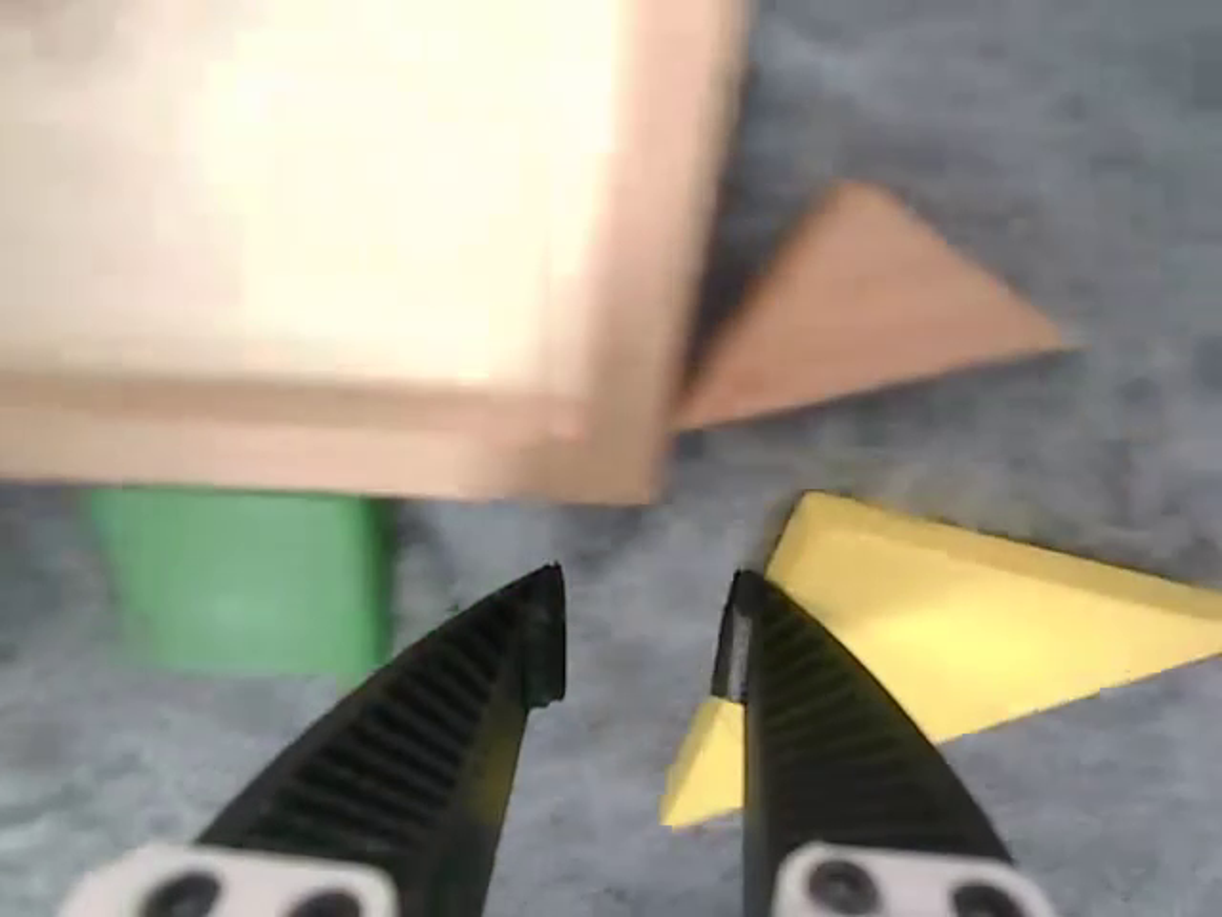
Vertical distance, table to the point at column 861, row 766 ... 4 cm
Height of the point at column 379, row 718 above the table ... 3 cm
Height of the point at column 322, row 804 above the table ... 5 cm
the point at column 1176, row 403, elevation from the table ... 0 cm
